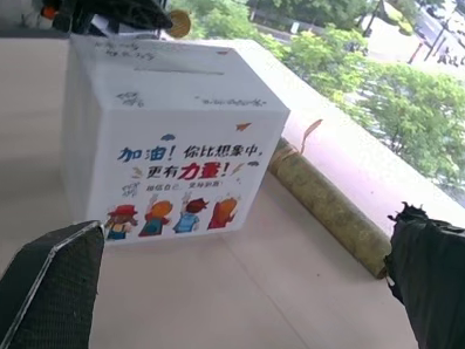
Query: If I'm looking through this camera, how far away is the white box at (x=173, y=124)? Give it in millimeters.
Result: The white box at (x=173, y=124) sits 407mm from the camera.
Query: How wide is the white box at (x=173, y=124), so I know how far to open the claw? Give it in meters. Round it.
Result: The true width of the white box at (x=173, y=124) is 0.22m.
